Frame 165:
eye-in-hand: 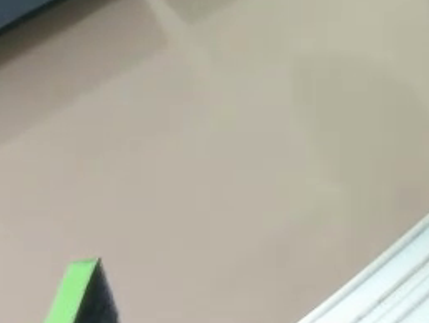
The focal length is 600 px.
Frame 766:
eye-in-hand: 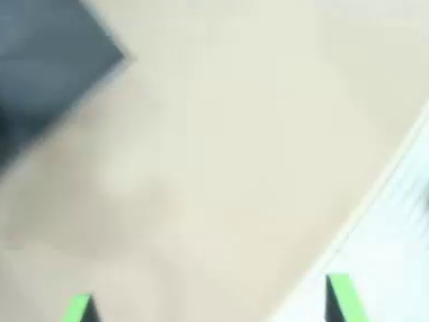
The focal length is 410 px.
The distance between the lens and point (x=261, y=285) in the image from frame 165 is 50.1 centimetres.
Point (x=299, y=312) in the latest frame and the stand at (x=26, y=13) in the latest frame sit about 58.9 centimetres from each other.
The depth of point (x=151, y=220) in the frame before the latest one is 51.5 centimetres.
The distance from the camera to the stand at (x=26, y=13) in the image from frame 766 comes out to 31.0 centimetres.
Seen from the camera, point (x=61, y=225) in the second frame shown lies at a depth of 39.7 centimetres.
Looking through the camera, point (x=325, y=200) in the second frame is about 49.6 centimetres away.
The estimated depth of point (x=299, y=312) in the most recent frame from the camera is 64.2 centimetres.
